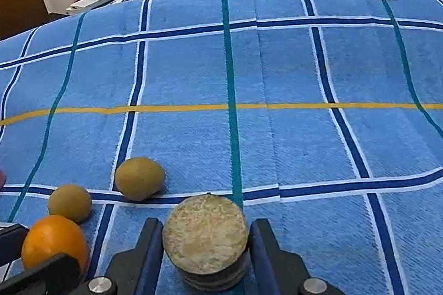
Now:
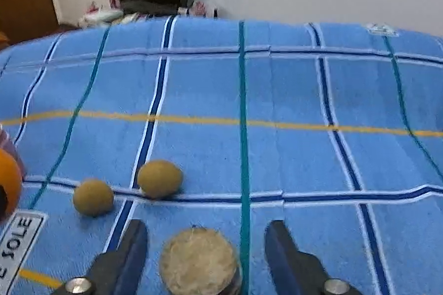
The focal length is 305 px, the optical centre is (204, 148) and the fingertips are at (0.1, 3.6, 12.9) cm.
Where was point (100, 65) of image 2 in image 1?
[76, 56]
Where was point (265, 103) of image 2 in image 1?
[255, 83]
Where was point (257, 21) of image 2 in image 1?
out of view
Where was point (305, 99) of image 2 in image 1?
[300, 75]
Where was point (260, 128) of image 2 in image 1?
[251, 112]
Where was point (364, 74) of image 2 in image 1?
[364, 43]
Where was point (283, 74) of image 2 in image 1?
[274, 49]
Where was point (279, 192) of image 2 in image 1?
[275, 185]
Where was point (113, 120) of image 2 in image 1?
[90, 116]
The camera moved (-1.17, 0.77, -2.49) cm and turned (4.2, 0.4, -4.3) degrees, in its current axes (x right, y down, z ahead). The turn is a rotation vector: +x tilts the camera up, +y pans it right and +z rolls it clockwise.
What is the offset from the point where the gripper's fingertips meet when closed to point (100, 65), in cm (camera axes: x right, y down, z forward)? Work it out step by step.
In image 1: (76, 56)
Lens distortion: too large to triangulate
Depth: about 30.5 cm
Right of the camera: about -11.2 cm
Down from the camera: about -8.9 cm
From the fingertips = (right, down, depth) - fingertips = (-11.2, -8.9, 30.5) - (0.1, 3.6, 12.9) = (-11.3, -12.5, 17.6) cm
Is that point where the fingertips would close? no
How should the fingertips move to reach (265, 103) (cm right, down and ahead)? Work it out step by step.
In image 1: (255, 83)
Lens distortion: small
With the camera's turn undone = (255, 83) rotated by (-4.2, -0.4, 4.3) degrees = (256, 110)
Shift in x = 256 - 265 = -9 px, too small to triangulate
Depth: about 26.3 cm
Right of the camera: about 5.3 cm
Down from the camera: about -4.1 cm
From the fingertips = (right, down, depth) - fingertips = (5.3, -4.1, 26.3) - (0.1, 3.6, 12.9) = (5.2, -7.7, 13.4) cm
Is that point where the fingertips would close? no
